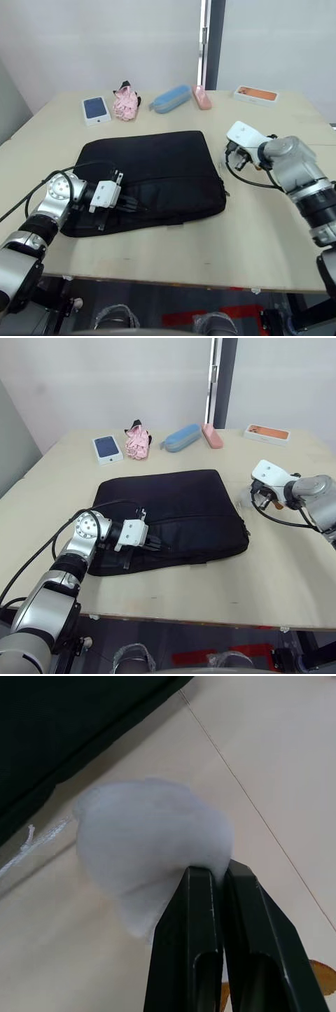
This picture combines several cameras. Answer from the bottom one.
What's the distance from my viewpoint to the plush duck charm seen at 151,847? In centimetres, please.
About 9.5 centimetres from the camera.

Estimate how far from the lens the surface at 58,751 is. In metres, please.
About 0.126 metres.

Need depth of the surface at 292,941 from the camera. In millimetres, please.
About 60 millimetres from the camera.

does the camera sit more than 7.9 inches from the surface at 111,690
No

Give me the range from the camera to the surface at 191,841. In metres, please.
Somewhere near 0.085 metres.

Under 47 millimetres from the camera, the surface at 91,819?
No

